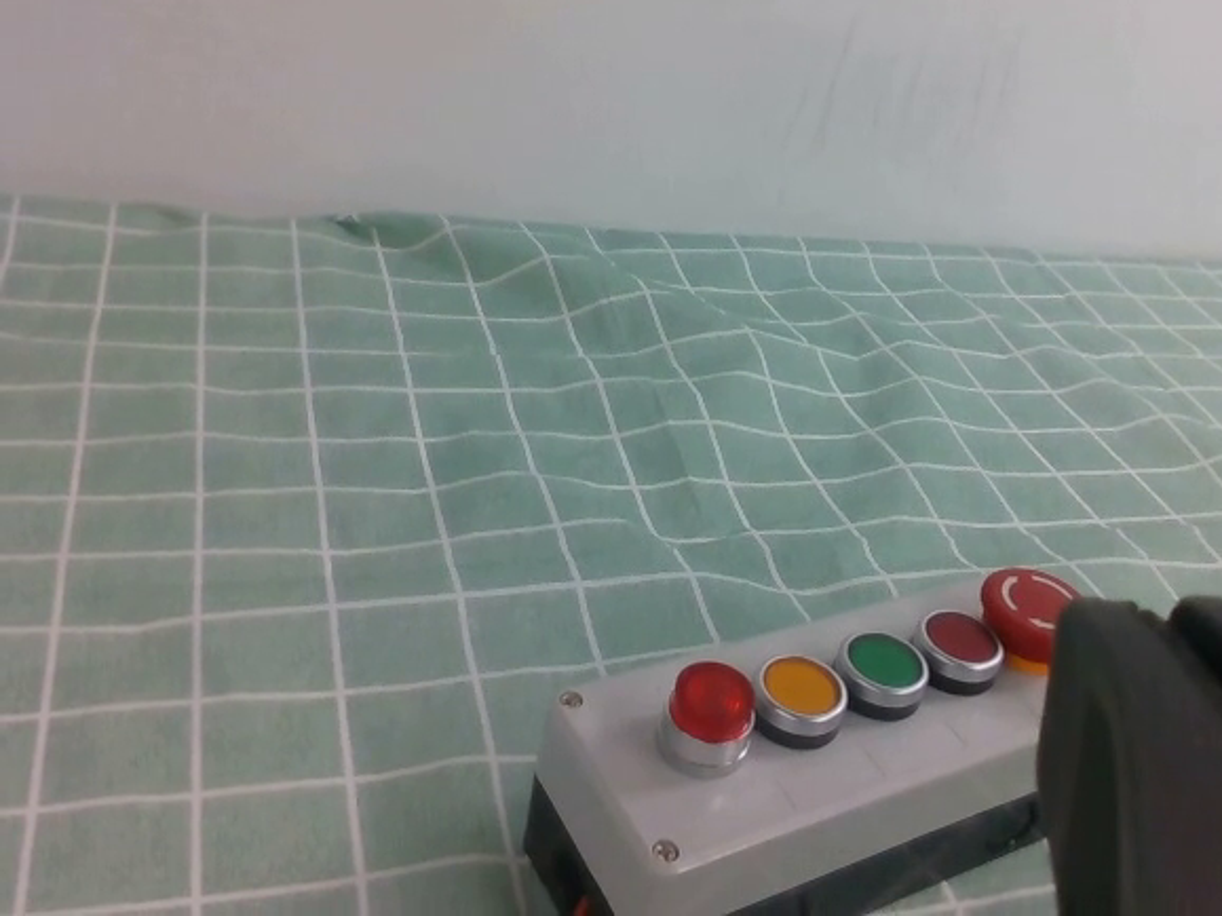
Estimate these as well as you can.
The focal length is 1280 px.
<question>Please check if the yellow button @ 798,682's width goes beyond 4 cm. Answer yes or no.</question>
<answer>no</answer>
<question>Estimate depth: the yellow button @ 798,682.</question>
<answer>389 mm</answer>
